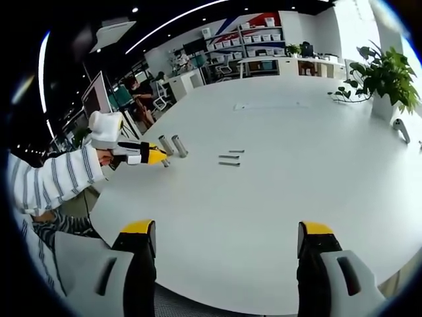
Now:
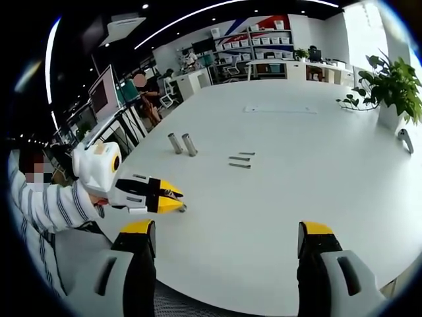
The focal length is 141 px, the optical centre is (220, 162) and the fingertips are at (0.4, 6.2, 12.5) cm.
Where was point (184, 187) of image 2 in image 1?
[176, 190]
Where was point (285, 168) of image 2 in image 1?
[275, 163]
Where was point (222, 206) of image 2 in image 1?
[213, 206]
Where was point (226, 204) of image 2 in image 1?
[217, 203]
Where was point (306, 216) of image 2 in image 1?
[302, 214]
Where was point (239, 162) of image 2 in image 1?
[229, 161]
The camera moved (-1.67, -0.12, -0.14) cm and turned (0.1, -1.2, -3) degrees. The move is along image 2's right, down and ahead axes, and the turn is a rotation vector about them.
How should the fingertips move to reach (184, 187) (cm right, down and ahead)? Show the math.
Match in image 1: (176, 190)
Lens distortion: small
With the camera's turn undone = (176, 190) rotated by (-0.1, 1.2, 3) degrees = (178, 188)
Disparity in x = 178 - 184 = -6 px, too small to triangulate
Depth ≈ 30.9 cm
Right of the camera ≈ -8.1 cm
Down from the camera ≈ 5.8 cm
Offset = (right, down, depth) - fingertips = (-8.1, 5.8, 30.9) - (0.4, 6.2, 12.5) = (-8.5, -0.4, 18.4) cm
Would the fingertips close on that exact spot? no
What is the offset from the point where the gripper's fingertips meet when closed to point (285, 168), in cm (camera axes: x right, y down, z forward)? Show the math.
Match in image 1: (275, 163)
Lens distortion: small
With the camera's turn undone = (275, 163) rotated by (-0.1, 1.2, 3) degrees = (278, 166)
Disparity in x = 278 - 285 = -7 px, too small to triangulate
Depth ≈ 28.0 cm
Right of the camera ≈ 14.0 cm
Down from the camera ≈ 1.2 cm
Offset = (right, down, depth) - fingertips = (14.0, 1.2, 28.0) - (0.4, 6.2, 12.5) = (13.6, -5.0, 15.5) cm
Would the fingertips close on that exact spot? no
